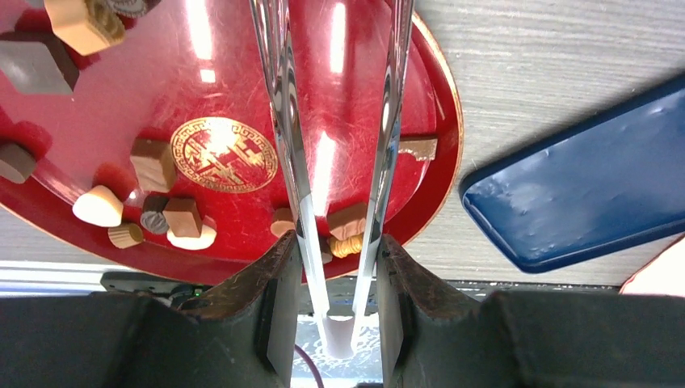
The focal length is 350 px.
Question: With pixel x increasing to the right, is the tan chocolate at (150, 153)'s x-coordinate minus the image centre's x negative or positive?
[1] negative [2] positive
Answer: [1]

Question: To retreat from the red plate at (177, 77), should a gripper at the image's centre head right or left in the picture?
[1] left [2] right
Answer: [2]

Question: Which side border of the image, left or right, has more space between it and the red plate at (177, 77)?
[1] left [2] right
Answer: [2]

